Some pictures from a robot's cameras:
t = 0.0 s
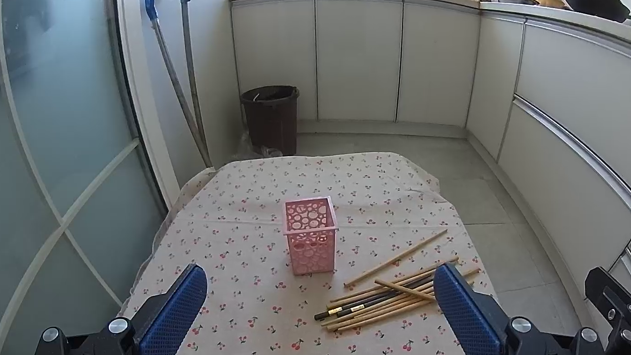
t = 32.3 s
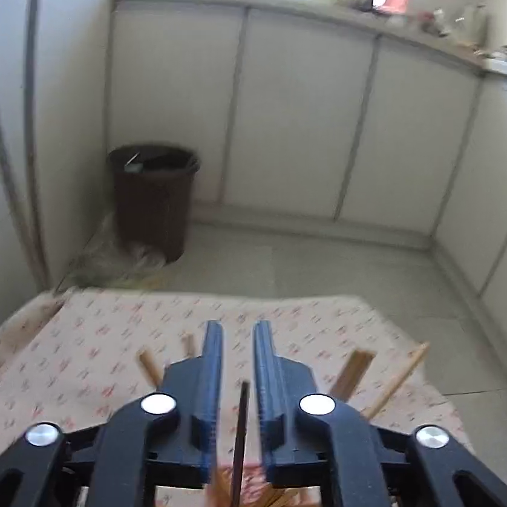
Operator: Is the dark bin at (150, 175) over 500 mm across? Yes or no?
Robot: no
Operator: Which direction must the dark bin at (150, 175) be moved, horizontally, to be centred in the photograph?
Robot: right
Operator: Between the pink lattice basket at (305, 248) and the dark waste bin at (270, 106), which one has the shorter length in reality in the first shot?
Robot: the pink lattice basket
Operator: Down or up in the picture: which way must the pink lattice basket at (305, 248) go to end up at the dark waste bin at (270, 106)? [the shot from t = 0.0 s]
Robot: up
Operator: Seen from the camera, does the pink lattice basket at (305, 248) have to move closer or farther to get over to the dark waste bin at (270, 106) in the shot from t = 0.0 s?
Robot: farther
